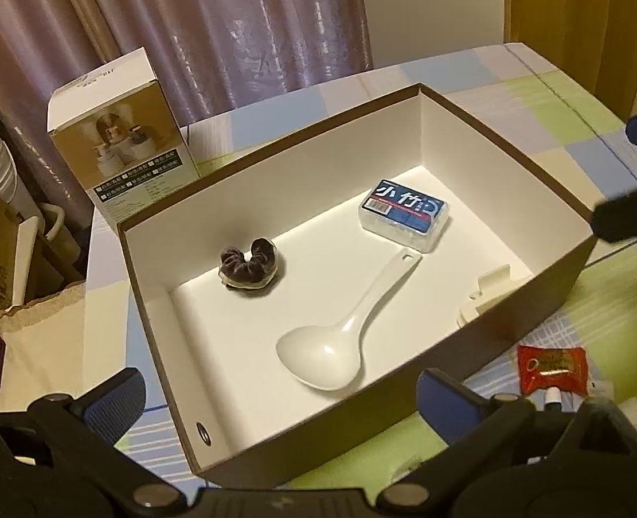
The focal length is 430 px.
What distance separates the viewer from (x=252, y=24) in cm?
133.2

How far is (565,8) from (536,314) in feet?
2.297

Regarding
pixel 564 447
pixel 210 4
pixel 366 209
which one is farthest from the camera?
pixel 210 4

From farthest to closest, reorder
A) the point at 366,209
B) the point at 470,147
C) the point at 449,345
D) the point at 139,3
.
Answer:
the point at 139,3
the point at 366,209
the point at 470,147
the point at 449,345

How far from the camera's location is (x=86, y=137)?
0.396 meters

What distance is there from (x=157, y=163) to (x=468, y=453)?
469mm

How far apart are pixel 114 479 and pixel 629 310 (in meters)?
0.456

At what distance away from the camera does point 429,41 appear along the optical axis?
0.995 metres

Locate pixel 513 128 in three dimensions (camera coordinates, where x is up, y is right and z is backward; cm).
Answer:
(18.0, 27.3, -53.1)

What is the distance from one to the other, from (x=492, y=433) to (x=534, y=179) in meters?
0.315

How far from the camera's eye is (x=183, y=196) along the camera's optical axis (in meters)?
0.376

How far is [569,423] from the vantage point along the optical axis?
8.0 cm

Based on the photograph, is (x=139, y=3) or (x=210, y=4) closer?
(x=139, y=3)

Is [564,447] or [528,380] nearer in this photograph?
[564,447]

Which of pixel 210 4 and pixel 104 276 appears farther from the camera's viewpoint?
pixel 210 4

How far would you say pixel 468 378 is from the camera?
34.5cm

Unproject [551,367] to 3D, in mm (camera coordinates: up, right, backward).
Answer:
(-89, 197, -312)

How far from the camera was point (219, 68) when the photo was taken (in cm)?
144.4

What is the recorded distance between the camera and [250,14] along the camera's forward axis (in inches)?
51.19

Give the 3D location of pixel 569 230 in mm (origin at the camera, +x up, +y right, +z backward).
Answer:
(24, 213, -317)

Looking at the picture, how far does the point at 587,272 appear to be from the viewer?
384mm

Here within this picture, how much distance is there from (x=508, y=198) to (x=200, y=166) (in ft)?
1.330

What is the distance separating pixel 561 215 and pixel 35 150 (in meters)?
1.665
